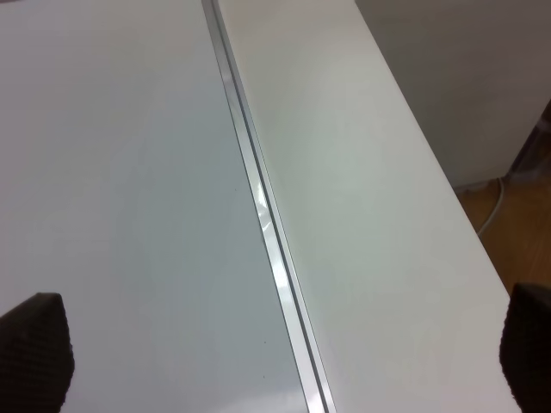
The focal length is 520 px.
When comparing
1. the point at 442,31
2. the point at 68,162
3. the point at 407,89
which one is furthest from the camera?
the point at 407,89

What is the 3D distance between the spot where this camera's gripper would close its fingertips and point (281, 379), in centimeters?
24.1

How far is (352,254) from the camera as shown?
0.405 meters

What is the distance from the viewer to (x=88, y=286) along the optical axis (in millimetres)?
381

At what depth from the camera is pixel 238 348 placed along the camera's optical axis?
1.173ft

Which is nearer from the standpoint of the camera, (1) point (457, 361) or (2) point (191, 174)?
(1) point (457, 361)

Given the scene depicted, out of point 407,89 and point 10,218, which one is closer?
point 10,218

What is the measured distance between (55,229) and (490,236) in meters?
1.107

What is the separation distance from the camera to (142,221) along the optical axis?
0.417 m

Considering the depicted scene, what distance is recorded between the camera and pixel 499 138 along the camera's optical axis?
1.121 meters

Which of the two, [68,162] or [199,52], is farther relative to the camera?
[199,52]

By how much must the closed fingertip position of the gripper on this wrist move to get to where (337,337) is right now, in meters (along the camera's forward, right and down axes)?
(0.244, 0.039, 0.061)

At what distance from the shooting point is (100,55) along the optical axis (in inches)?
21.03

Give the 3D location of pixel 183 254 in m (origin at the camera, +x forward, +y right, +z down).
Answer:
(0.400, -0.072, 0.036)

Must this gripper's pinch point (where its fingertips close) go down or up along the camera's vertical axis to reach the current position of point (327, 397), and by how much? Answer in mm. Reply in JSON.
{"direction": "down", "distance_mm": 94}

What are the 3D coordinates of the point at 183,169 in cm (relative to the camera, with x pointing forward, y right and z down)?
(45.1, -8.1, -3.2)

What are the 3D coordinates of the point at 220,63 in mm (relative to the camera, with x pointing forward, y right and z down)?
(530, -57, -145)

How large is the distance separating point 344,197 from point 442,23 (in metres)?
0.505

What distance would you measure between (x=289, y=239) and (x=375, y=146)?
0.128 metres

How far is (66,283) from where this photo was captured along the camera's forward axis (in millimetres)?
382

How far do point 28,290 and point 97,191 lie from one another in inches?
3.79

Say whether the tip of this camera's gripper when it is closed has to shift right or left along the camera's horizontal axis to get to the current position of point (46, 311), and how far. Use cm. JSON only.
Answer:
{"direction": "left", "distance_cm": 4.9}

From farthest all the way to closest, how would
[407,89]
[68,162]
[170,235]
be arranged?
[407,89] > [68,162] > [170,235]

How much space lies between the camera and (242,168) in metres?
0.454

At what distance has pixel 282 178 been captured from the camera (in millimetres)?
448

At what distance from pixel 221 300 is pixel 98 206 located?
13.3cm

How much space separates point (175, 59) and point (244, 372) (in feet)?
1.078
